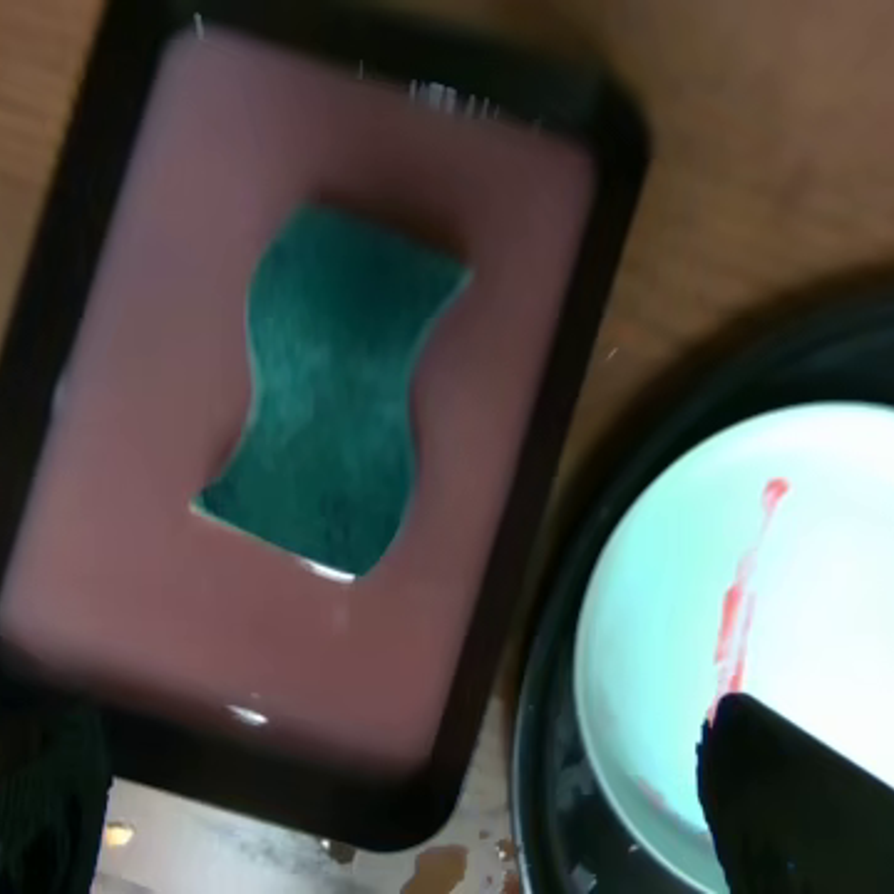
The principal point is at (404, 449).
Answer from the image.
Vector, fingertips to the green sponge, camera axes x right, y down, z forward, mm. -> [-17, -87, 177]
